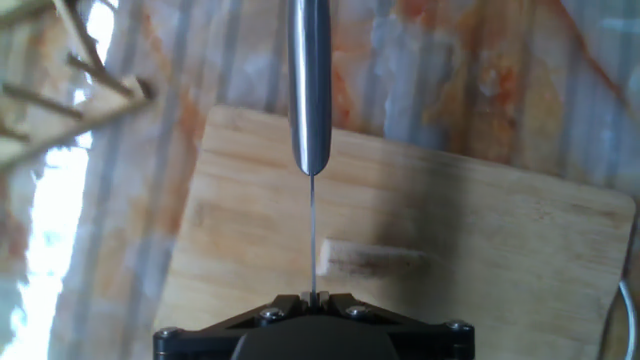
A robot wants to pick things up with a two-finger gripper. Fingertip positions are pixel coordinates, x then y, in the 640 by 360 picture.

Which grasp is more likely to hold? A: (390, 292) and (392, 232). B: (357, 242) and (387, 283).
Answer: A

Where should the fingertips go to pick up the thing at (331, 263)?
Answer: [[372, 237], [372, 288]]

